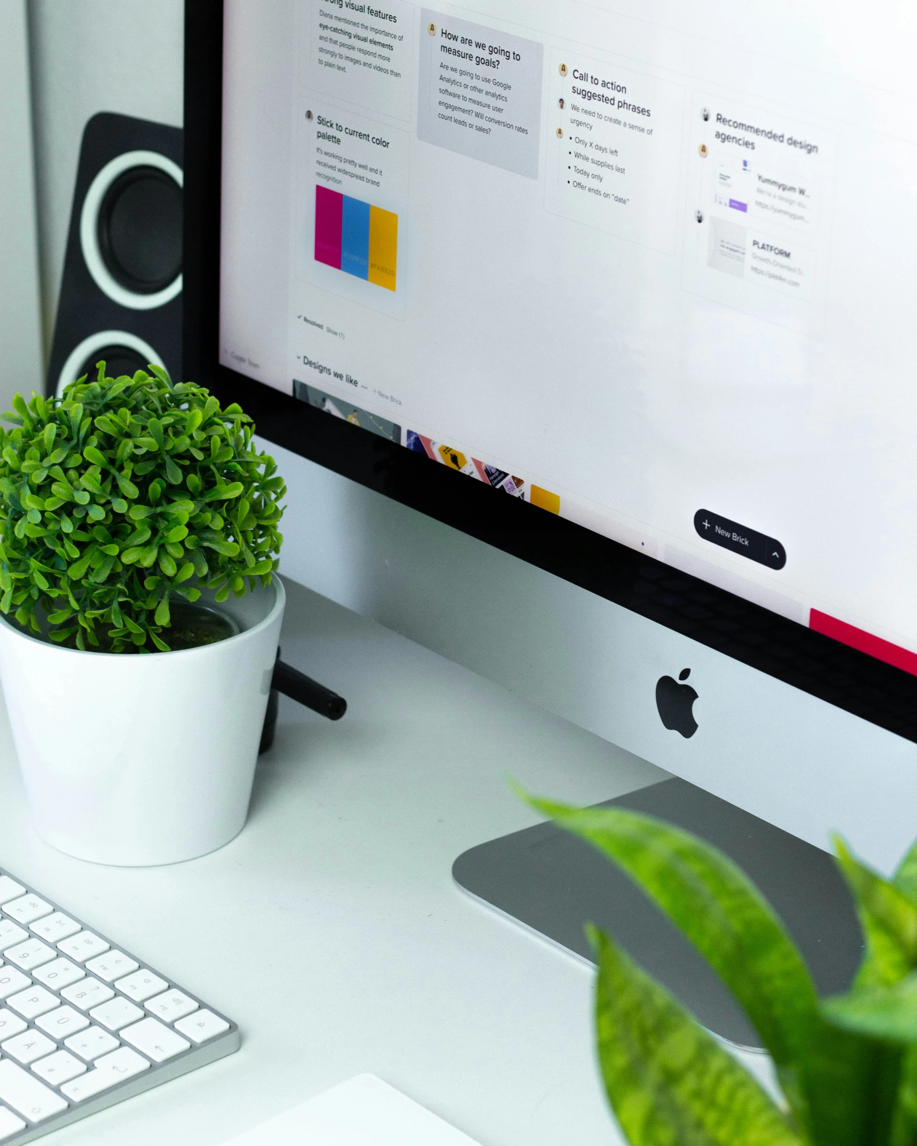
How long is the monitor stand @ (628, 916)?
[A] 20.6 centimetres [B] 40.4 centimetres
A
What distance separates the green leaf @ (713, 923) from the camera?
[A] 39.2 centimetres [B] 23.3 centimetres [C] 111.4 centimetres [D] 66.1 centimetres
D
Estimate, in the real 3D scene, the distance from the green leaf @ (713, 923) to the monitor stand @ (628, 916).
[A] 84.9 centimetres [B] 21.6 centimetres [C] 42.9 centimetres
C
